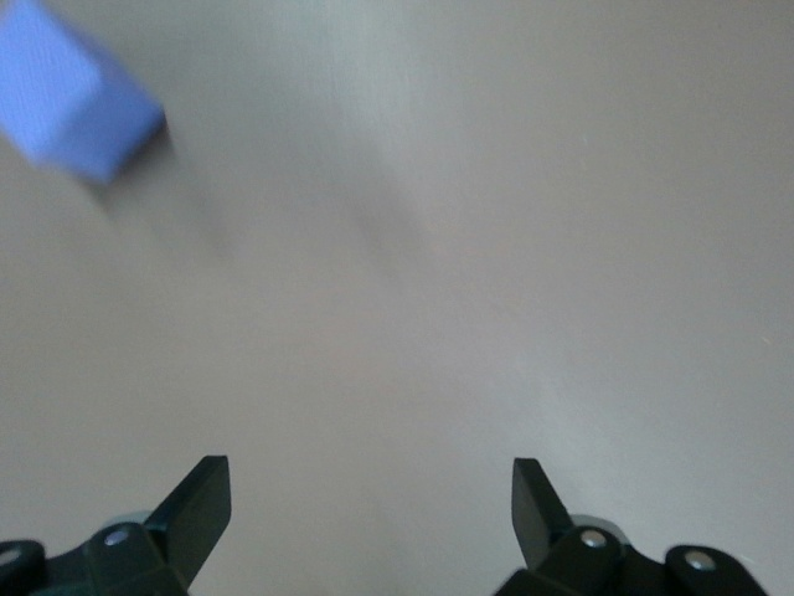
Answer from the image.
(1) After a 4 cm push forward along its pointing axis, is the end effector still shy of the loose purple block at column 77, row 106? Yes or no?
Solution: Yes
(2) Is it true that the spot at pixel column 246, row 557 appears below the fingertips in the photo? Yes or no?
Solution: Yes.
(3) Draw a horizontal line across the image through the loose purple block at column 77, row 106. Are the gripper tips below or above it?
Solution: The gripper tips appear below the loose purple block at column 77, row 106 in the image.
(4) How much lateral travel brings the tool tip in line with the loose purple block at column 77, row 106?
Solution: 6.4 in left, more or less.
